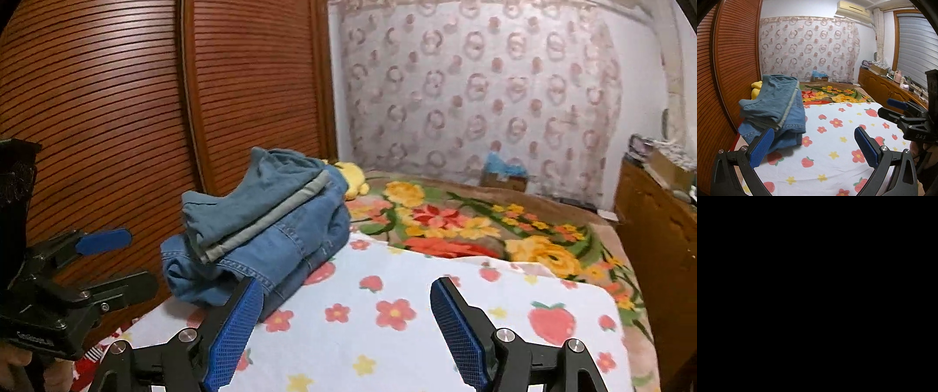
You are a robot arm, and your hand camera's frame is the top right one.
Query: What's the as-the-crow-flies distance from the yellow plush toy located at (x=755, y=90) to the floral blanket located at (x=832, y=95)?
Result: 0.90m
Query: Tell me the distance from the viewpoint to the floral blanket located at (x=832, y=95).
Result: 1.21m
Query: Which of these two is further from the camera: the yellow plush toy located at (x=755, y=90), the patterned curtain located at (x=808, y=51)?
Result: the patterned curtain
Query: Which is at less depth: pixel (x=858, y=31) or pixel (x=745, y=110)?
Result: pixel (x=745, y=110)
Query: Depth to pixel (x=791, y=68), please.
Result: 1.99m
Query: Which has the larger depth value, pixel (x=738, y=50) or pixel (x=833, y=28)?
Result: pixel (x=833, y=28)
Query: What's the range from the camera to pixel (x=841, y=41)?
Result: 1.84m
